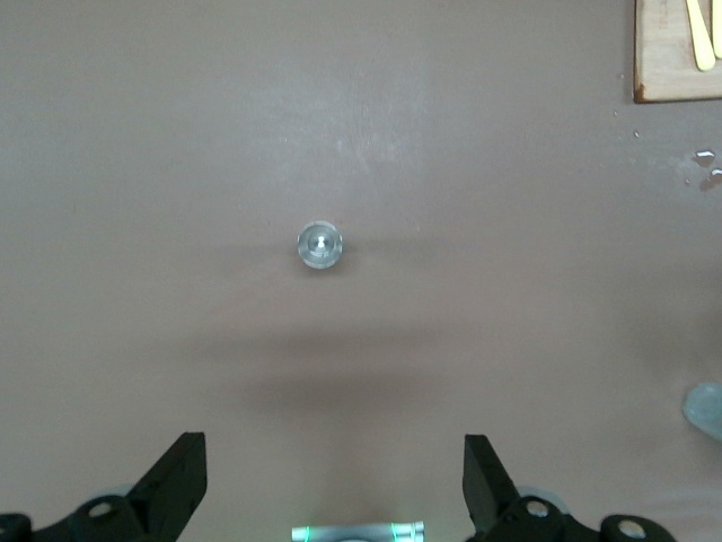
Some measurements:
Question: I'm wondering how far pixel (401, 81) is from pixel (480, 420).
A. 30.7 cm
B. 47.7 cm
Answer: B.

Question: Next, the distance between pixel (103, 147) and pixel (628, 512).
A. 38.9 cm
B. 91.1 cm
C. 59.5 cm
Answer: B.

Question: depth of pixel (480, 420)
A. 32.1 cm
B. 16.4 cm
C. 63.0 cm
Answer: C.

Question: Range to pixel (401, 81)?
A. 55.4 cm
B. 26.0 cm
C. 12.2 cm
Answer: A.

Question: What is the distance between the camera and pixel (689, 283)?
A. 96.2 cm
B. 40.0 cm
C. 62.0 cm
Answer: C.

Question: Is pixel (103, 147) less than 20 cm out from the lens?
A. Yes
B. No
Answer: B.

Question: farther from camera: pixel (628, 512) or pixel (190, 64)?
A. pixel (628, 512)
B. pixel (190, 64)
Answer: A.

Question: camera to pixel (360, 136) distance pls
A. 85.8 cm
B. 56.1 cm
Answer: B.

